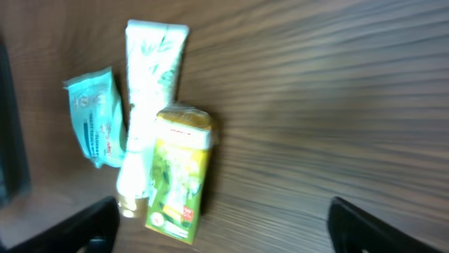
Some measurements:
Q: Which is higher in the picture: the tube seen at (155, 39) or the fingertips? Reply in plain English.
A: The tube seen at (155, 39) is higher in the picture.
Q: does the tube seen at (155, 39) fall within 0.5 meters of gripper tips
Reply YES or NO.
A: YES
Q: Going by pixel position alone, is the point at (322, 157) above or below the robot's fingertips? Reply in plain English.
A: The point at (322, 157) appears above the robot's fingertips in the photo.
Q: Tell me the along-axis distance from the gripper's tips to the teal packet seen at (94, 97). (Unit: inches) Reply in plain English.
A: The remaining forward travel before the fingers are even with the teal packet seen at (94, 97) is 7.9 inches.
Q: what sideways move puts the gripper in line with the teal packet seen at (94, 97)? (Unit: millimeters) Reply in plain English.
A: The TCP must translate sideways to align with the teal packet seen at (94, 97), by 163 millimeters to the left.
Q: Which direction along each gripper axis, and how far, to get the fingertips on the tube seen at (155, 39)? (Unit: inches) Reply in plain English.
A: The hand-frame displacement from the fingertips to the tube seen at (155, 39) is 2.8 inches to the left, 2.2 inches up and 7.1 inches forward.
